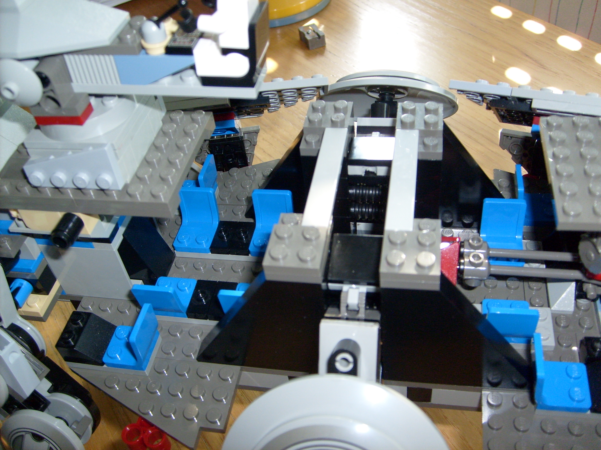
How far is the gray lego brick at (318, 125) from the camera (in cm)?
21.6
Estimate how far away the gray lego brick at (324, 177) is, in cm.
19.5
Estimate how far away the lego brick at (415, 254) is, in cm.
17.0
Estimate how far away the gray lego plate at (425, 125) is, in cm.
20.8
